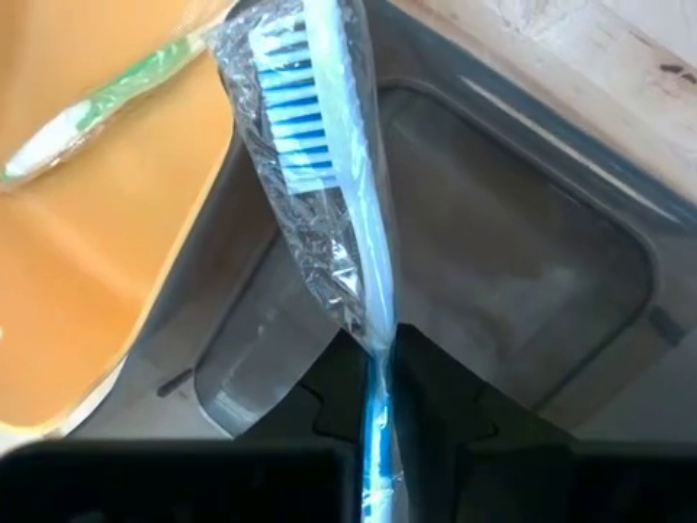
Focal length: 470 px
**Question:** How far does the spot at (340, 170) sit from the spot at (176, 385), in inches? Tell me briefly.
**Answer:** I get 6.8 inches.

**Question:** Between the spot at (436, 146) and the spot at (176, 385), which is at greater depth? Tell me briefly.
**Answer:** The spot at (176, 385) sits farther back.

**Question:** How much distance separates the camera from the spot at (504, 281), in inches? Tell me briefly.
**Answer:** Around 6.5 inches.

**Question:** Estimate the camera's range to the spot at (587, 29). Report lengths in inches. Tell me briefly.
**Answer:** 5.5 inches, roughly.

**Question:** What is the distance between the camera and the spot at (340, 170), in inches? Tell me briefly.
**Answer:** 3.6 inches from the camera.

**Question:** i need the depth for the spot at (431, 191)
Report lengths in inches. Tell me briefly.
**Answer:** Estimated at 6.4 inches.

